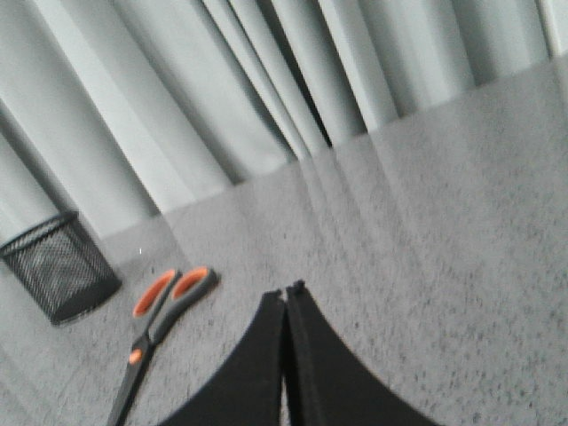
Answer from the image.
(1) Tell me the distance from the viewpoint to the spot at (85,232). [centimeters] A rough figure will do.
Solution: 48 centimeters
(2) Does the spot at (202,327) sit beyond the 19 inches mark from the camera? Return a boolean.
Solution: False
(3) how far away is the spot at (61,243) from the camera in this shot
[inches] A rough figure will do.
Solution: 18 inches
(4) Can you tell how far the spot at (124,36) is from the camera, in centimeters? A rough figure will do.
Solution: 63 centimeters
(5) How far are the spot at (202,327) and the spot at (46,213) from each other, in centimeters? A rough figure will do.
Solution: 52 centimeters
